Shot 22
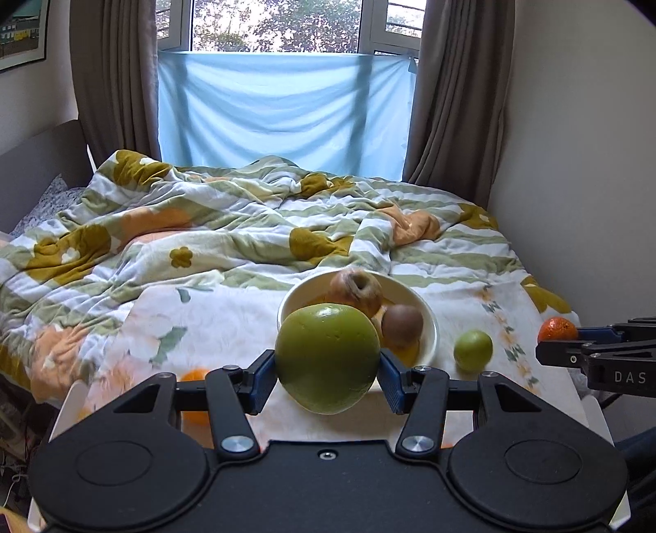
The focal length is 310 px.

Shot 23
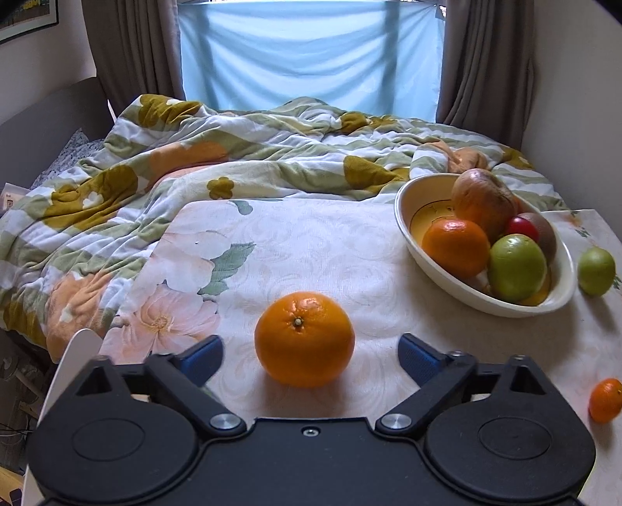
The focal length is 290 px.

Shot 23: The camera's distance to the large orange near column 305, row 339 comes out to 14.4 cm.
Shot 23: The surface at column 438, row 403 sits 6.7 cm from the camera.
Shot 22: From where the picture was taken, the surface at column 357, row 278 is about 36.4 cm away.
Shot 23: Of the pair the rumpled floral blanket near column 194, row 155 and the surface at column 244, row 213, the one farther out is the rumpled floral blanket near column 194, row 155.
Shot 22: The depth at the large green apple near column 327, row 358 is 11.7 cm.
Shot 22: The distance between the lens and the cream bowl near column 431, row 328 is 35.6 cm.
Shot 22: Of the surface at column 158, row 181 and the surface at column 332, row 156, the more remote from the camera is the surface at column 332, row 156.
